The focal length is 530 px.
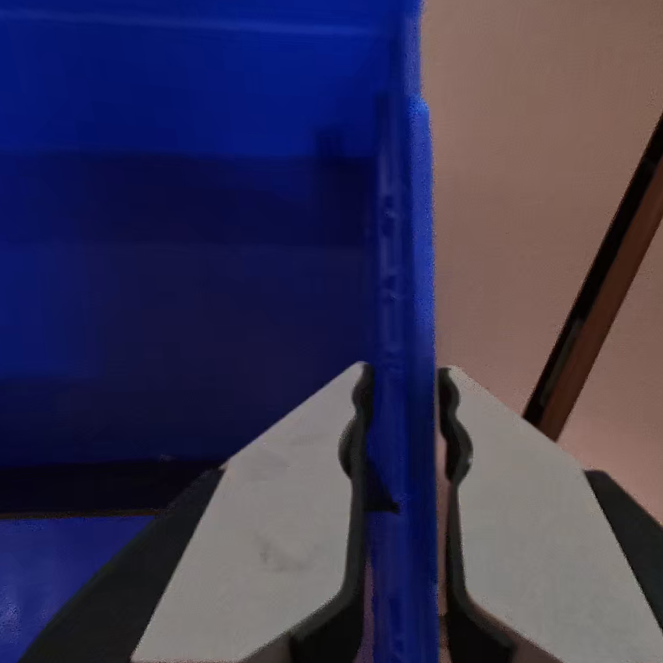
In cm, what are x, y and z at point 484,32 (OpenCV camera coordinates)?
(6.7, -12.3, 23.9)

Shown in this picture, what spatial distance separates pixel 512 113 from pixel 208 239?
0.463 ft

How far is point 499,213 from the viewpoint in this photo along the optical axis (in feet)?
0.774

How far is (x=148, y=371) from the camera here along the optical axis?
240mm

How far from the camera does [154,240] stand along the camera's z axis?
242mm

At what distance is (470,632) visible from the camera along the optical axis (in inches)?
2.50

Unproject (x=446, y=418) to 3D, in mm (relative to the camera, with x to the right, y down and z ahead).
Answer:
(26, 20, 114)

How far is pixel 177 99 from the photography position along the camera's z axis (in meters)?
0.202

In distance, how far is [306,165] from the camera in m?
0.238

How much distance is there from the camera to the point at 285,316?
0.237 m

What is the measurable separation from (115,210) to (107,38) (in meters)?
0.081

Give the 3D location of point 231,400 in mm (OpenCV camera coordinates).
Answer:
(-42, 33, 237)

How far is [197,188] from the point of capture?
241 mm

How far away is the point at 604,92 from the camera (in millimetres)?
235
